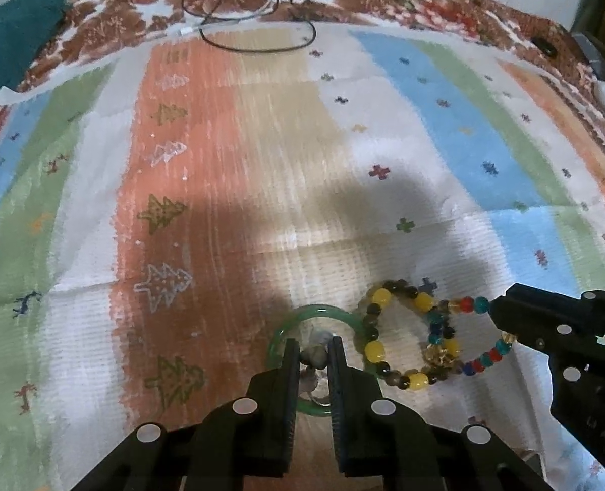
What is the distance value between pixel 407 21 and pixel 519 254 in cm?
55.3

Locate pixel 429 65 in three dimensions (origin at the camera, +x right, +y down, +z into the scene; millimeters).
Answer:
(196, -292, 405)

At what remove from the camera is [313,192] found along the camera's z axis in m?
0.25

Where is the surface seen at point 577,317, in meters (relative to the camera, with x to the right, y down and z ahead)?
(0.117, 0.027, 0.090)

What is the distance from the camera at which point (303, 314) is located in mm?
202

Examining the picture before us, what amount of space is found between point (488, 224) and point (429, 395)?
0.537 feet

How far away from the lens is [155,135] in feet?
0.90

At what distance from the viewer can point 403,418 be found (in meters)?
0.07

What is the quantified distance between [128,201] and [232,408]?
22.0 cm

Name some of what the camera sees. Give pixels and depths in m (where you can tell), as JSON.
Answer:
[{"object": "striped cloth", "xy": [433, 116], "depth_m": 0.326}, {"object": "green bangle", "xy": [308, 311]}, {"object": "yellow-and-dark bead bracelet", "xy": [380, 339]}, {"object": "multicoloured bead bracelet", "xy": [484, 356]}]

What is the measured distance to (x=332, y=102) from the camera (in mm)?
317

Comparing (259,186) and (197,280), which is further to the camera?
(259,186)

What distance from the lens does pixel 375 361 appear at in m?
0.18

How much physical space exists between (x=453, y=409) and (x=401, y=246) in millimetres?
130

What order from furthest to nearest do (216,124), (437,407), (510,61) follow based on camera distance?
(510,61) > (216,124) > (437,407)

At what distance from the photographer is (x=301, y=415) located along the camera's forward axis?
16.9 cm

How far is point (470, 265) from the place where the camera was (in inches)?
8.98

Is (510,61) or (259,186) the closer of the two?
(259,186)
